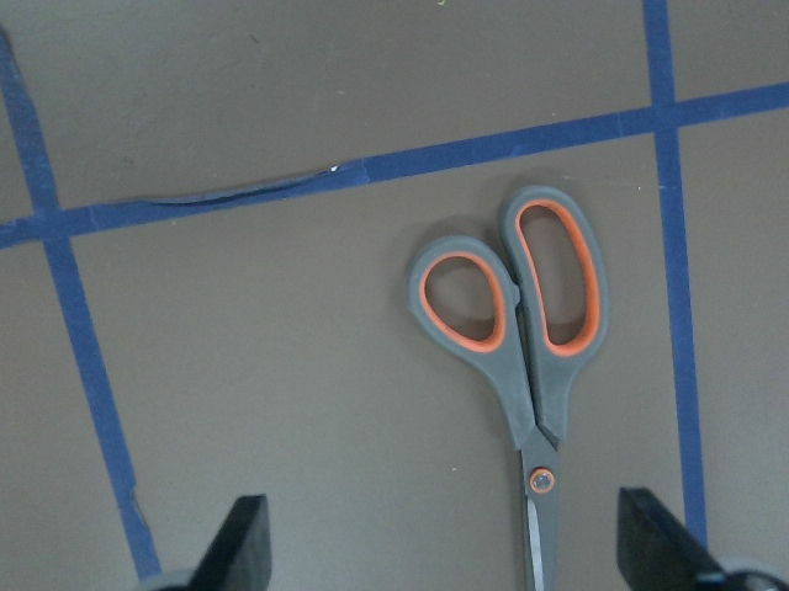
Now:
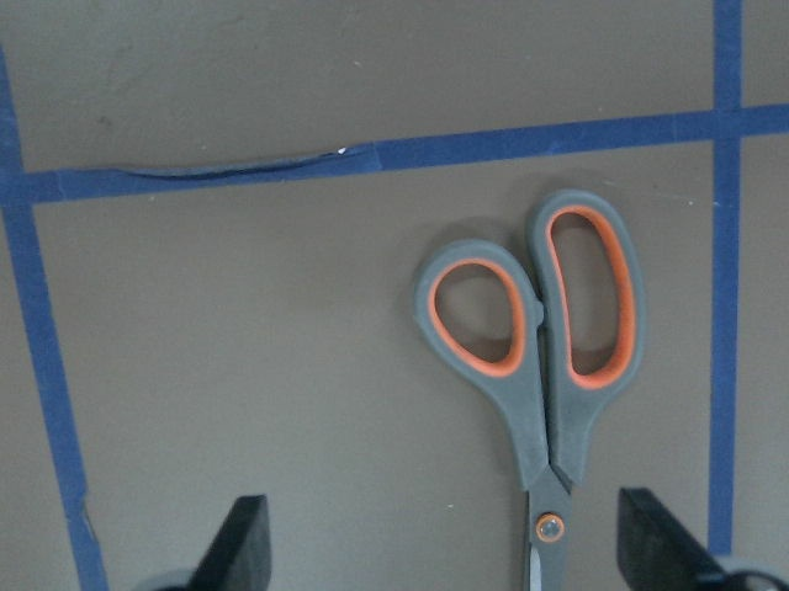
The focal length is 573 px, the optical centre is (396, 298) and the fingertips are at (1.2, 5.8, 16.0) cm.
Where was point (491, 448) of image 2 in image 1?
[485, 415]
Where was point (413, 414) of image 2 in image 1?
[415, 391]
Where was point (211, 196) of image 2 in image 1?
[224, 217]
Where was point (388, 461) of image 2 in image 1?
[398, 434]
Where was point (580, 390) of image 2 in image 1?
[556, 358]
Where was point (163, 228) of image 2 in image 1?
[184, 248]
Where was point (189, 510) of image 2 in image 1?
[226, 493]
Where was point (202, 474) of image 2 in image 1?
[235, 461]
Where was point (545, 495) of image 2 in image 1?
[535, 452]
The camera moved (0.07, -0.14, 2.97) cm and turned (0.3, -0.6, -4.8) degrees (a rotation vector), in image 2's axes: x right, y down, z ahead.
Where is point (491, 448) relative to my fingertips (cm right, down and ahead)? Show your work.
Same point in image 1: (485, 415)
Lens distortion: small
Without the rotation = (485, 415) rotated by (-0.3, 0.6, 4.8) degrees = (481, 426)
Disparity in y = 426 - 448 = -22 px
Pixels from centre = 426 - 298 = 128 px
Depth = (focal length * move down - pixels from centre * move ahead) / disparity = (573 * (-0.14) - 128 * 2.97) / (-22) = (-80.22 - 380.16) / (-22) = -460.38 / (-22) = 20.9 cm
Right of the camera = (x - centre x) * depth / focal length = (491 - 396) * 20.9 / 573 = 3.5 cm
Down from the camera = (y - centre y) * depth / focal length = (448 - 298) * 20.9 / 573 = 5.5 cm
Offset = (right, down, depth) - fingertips = (3.5, 5.5, 20.9) - (1.2, 5.8, 16.0) = (2.3, -0.3, 4.9) cm
Between the fingers? no
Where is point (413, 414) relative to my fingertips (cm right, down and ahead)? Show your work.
Same point in image 1: (415, 391)
Lens distortion: small
Without the rotation = (415, 391) rotated by (-0.3, 0.6, 4.8) degrees = (413, 396)
Disparity in y = 396 - 414 = -18 px
Pixels from centre = 396 - 298 = 98 px
Depth = (focal length * move down - pixels from centre * move ahead) / disparity = (573 * (-0.14) - 98 * 2.97) / (-18) = (-80.22 - 291.06) / (-18) = -371.28 / (-18) = 20.6 cm
Right of the camera = (x - centre x) * depth / focal length = (413 - 396) * 20.6 / 573 = 0.6 cm
Down from the camera = (y - centre y) * depth / focal length = (414 - 298) * 20.6 / 573 = 4.2 cm
Offset = (right, down, depth) - fingertips = (0.6, 4.2, 20.6) - (1.2, 5.8, 16.0) = (-0.6, -1.6, 4.6) cm
Between the fingers? no
